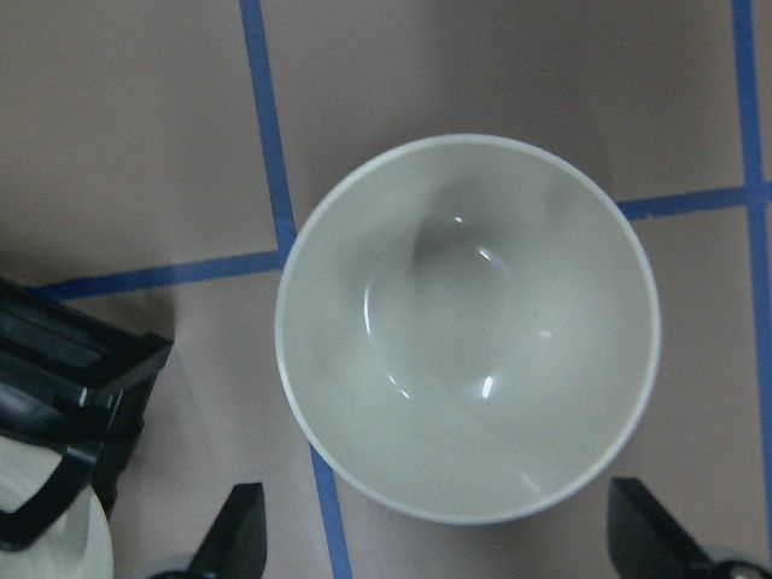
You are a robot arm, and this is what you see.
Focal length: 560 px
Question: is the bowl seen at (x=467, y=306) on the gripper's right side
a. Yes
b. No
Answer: a

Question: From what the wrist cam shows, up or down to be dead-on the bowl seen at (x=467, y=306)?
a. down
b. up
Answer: b

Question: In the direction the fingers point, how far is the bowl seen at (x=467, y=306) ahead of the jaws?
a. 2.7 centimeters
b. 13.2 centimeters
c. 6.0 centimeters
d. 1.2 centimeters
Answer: b

